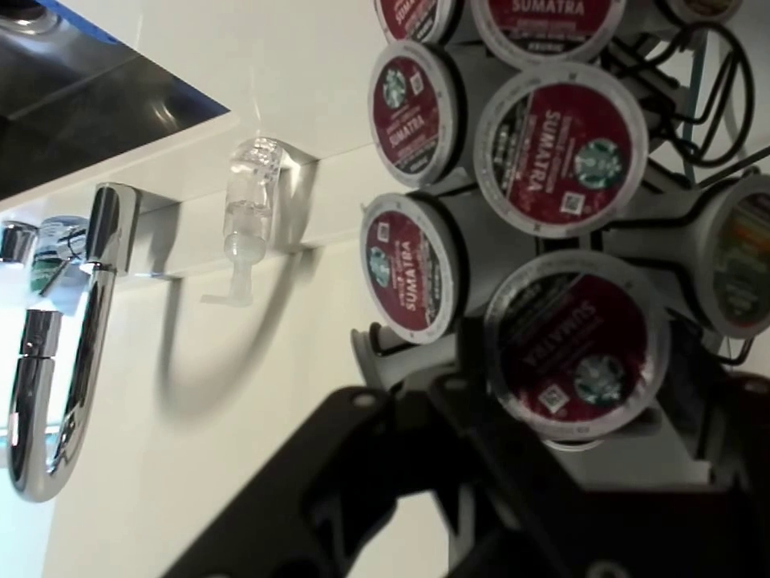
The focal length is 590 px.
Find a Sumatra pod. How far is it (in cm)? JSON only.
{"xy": [577, 354], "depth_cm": 15.3}
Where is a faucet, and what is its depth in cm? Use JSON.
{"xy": [89, 344], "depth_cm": 69.6}
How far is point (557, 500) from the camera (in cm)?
8.3
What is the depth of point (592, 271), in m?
0.150
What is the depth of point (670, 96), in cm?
28.0
